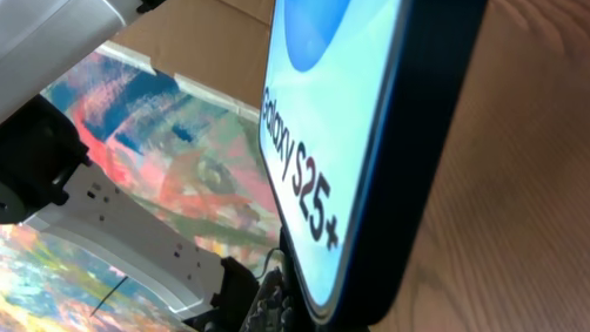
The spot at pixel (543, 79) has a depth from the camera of 32 cm.
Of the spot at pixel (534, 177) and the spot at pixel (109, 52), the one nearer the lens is the spot at pixel (534, 177).
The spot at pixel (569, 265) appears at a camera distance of 24 cm.
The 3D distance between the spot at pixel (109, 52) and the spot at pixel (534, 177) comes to 88 cm.
